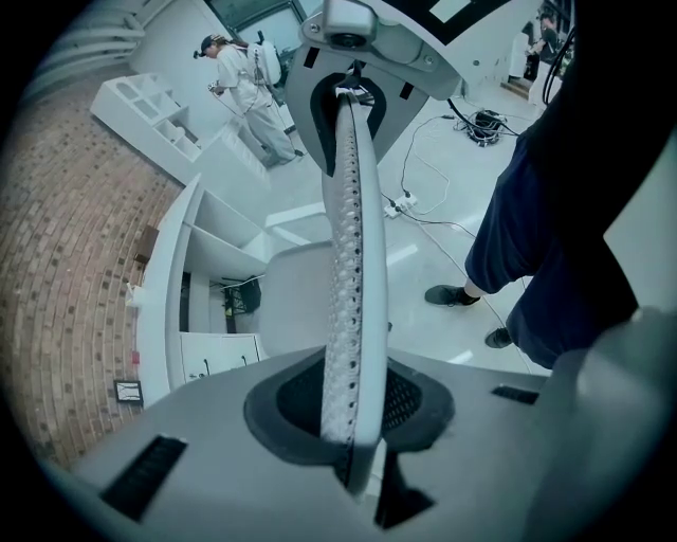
(1) Point (201,249) and point (290,155): which one is nearer to the camera?
Solution: point (201,249)
(2) Work out how far point (427,314) is from the camera's viewpoint. (in cm) Just the number.
Solution: 75.1
(3) Checking: how far is point (237,161) from my camera right now? (in cm) Just the number.
Solution: 111.1
(4) What is the depth value of point (215,162)? (in cm) Just the number.
Solution: 101.9
(5) distance camera point (388,235)
(in cm) Just the number.
Solution: 95.0
